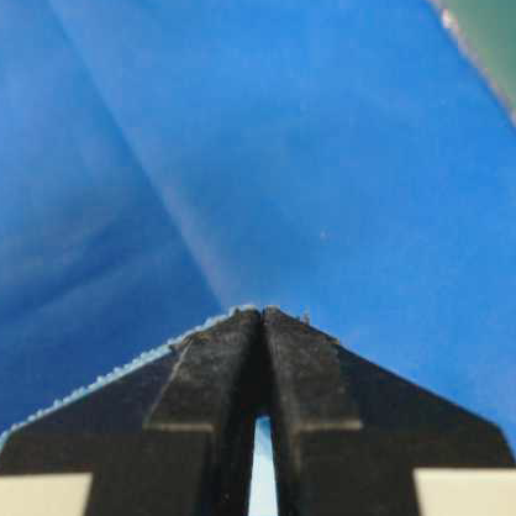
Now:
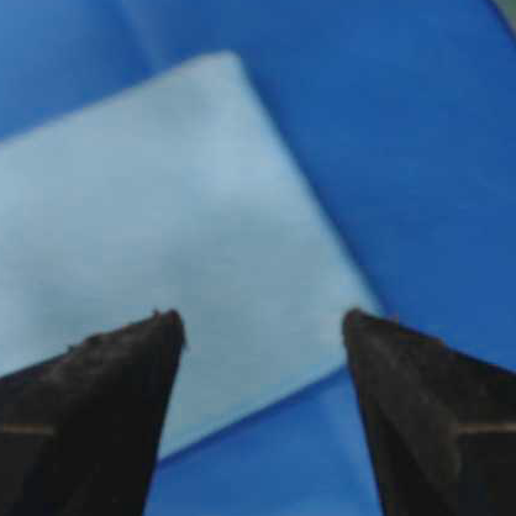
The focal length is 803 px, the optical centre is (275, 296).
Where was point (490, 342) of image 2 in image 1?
[330, 234]
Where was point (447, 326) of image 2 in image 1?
[290, 221]
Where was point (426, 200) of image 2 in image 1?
[269, 100]
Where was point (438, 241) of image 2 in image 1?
[281, 140]
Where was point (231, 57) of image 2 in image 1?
out of view
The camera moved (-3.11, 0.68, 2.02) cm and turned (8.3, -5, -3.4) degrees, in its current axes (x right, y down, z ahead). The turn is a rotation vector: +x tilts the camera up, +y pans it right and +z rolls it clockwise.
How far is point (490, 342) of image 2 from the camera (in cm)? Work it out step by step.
Match in image 1: (330, 234)
Lens distortion: small
Without the rotation = (330, 234) rotated by (-8.3, 5, 3.4) degrees = (401, 356)
Parallax in x = 401 - 490 = -89 px
Pixels from centre = 401 - 275 = 126 px
Depth = (focal length · move right - pixels from centre · move ahead) / parallax = (803 · (-3.11) - 126 · 2.02) / (-89) = (-2497.33 - 254.52) / (-89) = -2751.85 / (-89) = 30.9 cm
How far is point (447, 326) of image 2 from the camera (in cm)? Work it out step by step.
Match in image 1: (290, 221)
Lens distortion: small
Without the rotation = (290, 221) rotated by (-8.3, 5, 3.4) degrees = (361, 341)
Parallax in x = 361 - 447 = -86 px
Pixels from centre = 361 - 275 = 86 px
Depth = (focal length · move right - pixels from centre · move ahead) / parallax = (803 · (-3.11) - 86 · 2.02) / (-86) = (-2497.33 - 173.72) / (-86) = -2671.05 / (-86) = 31.1 cm
